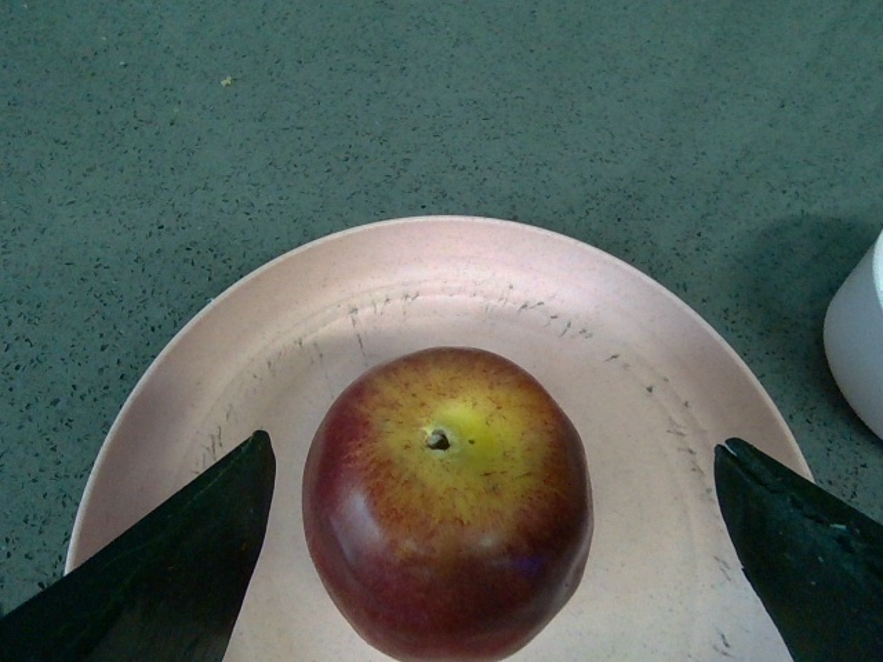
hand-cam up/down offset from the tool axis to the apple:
Down: 0.6 inches
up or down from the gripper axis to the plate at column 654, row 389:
Down
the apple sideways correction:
Left: 0.3 inches
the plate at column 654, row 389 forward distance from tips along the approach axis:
3.7 inches
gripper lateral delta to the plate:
Right: 2.9 inches
